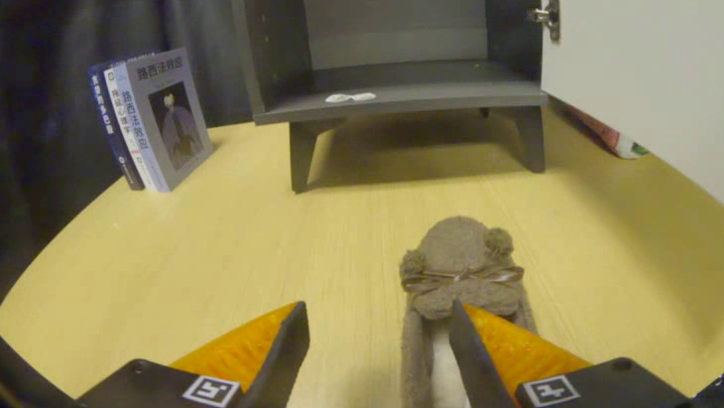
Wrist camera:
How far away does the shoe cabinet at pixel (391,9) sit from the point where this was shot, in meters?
0.485 m
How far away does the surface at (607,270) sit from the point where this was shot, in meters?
0.227 m
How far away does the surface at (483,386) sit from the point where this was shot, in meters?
0.085 m
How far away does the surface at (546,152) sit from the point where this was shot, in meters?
0.441 m
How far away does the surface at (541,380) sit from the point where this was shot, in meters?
0.067 m
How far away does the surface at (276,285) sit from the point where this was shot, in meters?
0.278 m
